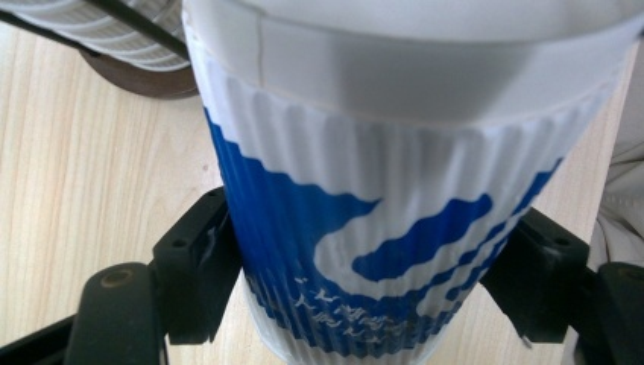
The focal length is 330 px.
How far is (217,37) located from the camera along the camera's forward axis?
0.044m

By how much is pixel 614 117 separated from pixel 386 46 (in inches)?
8.47

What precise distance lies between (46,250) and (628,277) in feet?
0.893

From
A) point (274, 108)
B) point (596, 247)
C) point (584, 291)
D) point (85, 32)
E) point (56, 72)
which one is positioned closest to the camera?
point (274, 108)

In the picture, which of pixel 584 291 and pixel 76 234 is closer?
pixel 584 291

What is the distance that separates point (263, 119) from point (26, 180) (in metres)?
0.233

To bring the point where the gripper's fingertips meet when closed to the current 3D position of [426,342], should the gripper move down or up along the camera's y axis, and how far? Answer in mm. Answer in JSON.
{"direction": "down", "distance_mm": 32}

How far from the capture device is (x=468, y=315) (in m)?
0.199

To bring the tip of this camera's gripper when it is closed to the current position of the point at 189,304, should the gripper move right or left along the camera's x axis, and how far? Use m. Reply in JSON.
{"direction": "left", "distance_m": 0.038}

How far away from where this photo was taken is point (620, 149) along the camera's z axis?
11.15 inches

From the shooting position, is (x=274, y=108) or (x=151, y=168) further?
(x=151, y=168)

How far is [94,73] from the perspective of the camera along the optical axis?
0.194 metres

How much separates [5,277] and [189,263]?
0.228m

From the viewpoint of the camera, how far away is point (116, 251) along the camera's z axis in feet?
0.667

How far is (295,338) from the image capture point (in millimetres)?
79

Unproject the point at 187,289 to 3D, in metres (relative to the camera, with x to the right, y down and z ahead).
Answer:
(-0.028, 0.022, 0.068)

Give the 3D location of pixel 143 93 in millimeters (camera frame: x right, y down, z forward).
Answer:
(-101, -50, 184)

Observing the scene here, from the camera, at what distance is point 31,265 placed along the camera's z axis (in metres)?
0.206

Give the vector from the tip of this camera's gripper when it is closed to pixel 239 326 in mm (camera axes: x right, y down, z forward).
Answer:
(-62, 82, 92)

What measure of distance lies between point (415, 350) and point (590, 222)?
0.561ft

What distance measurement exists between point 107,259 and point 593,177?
294 millimetres

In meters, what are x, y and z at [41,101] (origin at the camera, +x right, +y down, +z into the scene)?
(-0.169, -0.049, 0.196)

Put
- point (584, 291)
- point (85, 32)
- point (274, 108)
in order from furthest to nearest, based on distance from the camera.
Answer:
point (85, 32) > point (584, 291) > point (274, 108)

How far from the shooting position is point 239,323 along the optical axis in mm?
206

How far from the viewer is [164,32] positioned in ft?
0.434

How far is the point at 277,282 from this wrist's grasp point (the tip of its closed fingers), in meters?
0.050

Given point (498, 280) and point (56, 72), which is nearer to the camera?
point (498, 280)
